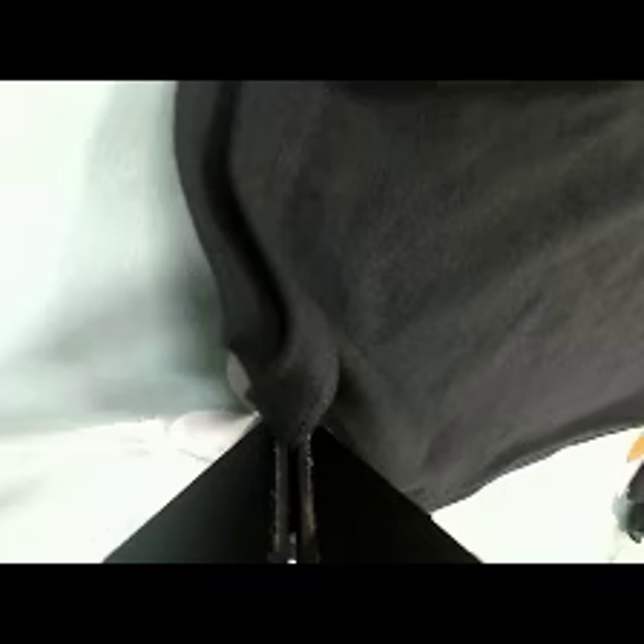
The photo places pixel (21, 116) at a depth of 10.6 centimeters.
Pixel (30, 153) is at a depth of 11.0 centimeters.
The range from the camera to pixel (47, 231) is 11.9 centimeters.
